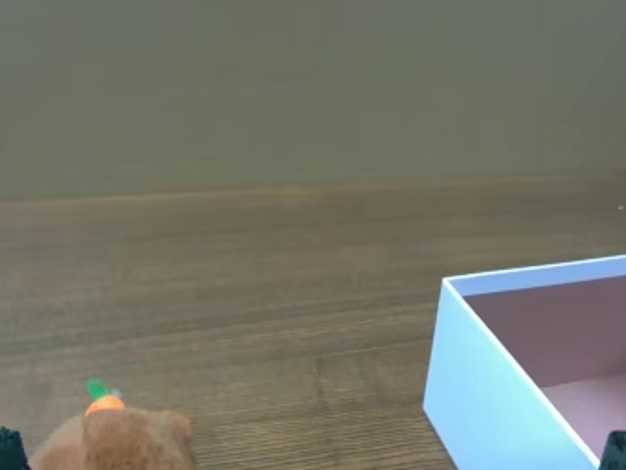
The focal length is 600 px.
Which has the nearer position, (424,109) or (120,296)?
(120,296)

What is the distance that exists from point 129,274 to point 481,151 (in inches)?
15.56

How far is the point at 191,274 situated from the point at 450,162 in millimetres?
323

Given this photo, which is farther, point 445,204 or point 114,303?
point 445,204

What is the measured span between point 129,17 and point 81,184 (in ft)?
0.557

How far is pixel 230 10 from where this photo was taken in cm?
53.9

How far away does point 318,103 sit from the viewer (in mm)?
593

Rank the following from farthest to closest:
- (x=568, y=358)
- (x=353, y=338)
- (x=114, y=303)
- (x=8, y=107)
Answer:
(x=8, y=107), (x=114, y=303), (x=353, y=338), (x=568, y=358)

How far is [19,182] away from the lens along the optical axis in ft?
1.903

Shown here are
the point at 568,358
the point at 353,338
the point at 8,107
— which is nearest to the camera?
the point at 568,358

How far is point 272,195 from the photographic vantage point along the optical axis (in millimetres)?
606

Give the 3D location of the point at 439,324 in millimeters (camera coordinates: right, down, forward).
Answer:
(66, 47, 311)

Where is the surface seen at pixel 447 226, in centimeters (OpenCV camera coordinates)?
(12.4, -0.8, 55.1)

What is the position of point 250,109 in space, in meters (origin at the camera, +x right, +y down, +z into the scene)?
(-0.061, -0.123, 0.585)

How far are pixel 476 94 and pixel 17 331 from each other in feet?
1.565

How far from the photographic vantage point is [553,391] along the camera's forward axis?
358mm

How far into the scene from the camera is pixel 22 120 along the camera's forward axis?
1.816 ft

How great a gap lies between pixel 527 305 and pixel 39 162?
0.470 m

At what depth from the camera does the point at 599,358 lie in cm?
35.8

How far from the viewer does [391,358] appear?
38.5 cm

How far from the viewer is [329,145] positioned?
617mm

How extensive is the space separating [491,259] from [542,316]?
176 millimetres
